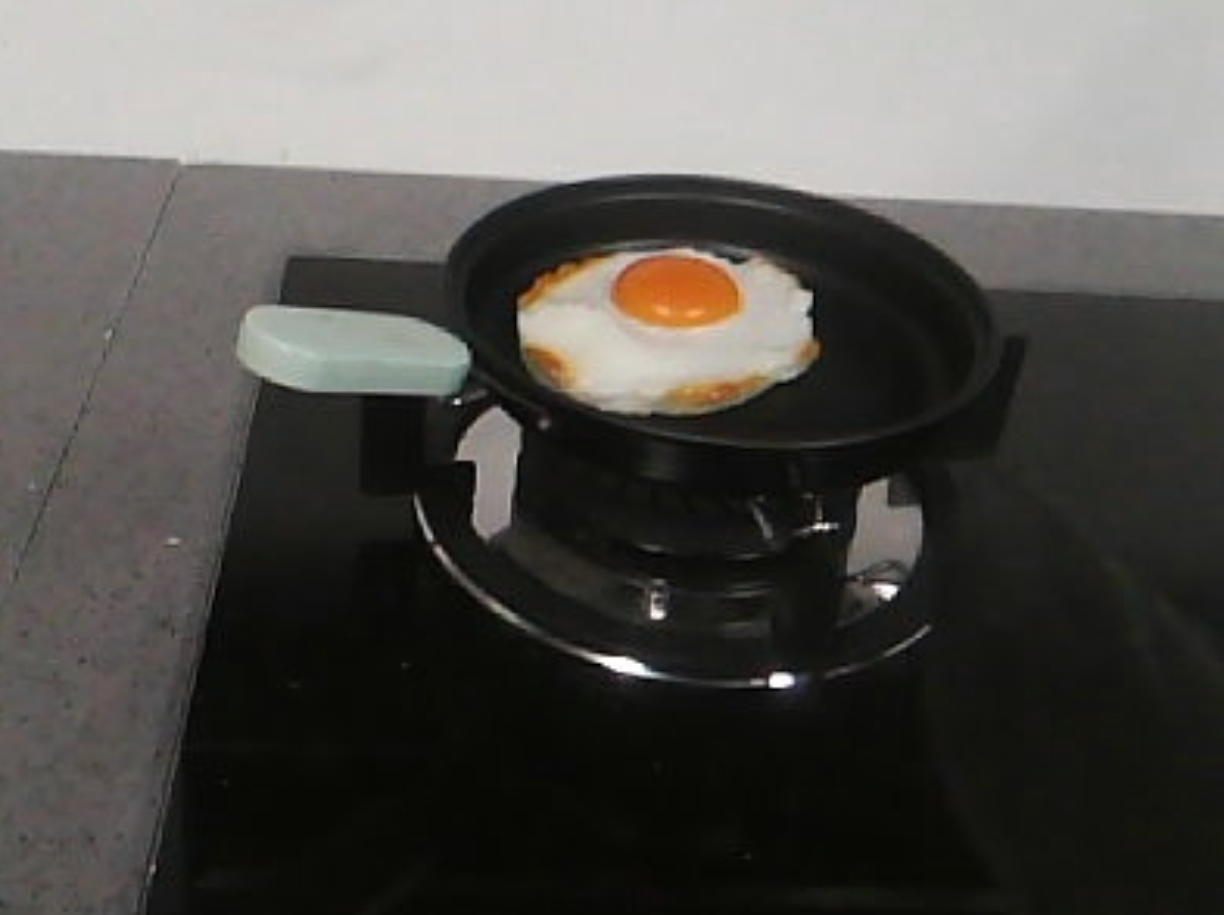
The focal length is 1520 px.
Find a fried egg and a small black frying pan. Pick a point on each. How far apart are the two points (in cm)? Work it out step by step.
Fried egg: pixel (680, 331), depth ≈ 47.3 cm
Small black frying pan: pixel (907, 378), depth ≈ 46.4 cm
Difference in the image plane ≈ 6.9 cm
Depth difference = 47.3 − 46.4 = 0.9 cm
Total distance = √(difference in the image plane² + depth difference²) = √(6.9² + 0.9²) = 7.0 cm
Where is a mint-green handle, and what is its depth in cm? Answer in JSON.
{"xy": [347, 353], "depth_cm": 37.2}
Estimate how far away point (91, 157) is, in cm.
75.1
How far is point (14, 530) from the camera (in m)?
0.488
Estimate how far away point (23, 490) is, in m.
0.507
